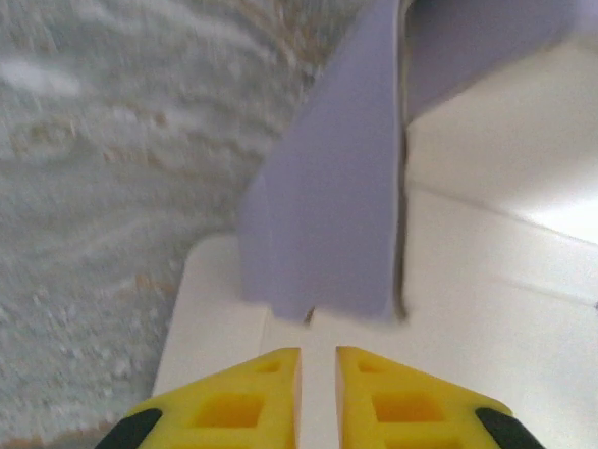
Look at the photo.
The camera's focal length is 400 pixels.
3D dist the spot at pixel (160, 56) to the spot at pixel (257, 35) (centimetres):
4.8
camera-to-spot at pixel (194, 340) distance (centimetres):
15.9
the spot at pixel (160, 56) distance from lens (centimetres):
17.8
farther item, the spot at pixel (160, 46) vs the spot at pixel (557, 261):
spot at pixel (557, 261)
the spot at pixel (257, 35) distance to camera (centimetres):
19.5
